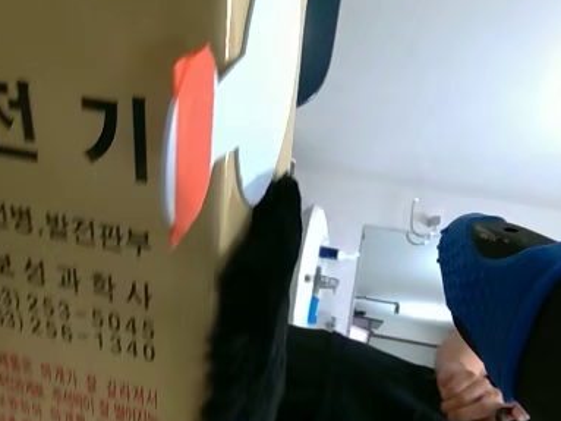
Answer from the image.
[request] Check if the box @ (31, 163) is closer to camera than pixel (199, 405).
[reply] yes
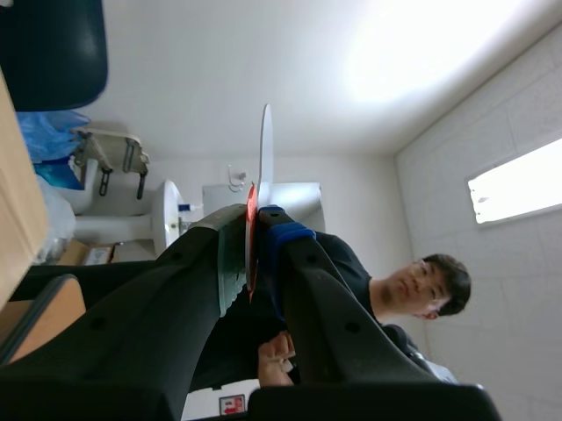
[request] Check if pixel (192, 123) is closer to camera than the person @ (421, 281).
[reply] no
